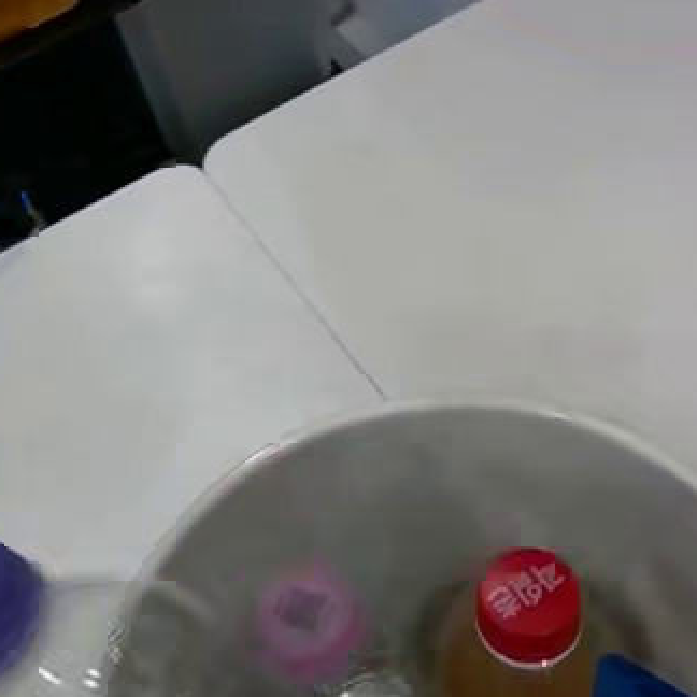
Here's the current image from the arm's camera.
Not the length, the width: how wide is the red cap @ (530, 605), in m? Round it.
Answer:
0.03 metres.
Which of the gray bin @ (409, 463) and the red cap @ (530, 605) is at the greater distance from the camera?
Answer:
The gray bin.
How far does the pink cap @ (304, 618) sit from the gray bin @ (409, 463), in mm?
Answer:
74 millimetres.
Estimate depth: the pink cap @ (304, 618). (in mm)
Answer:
267 millimetres.
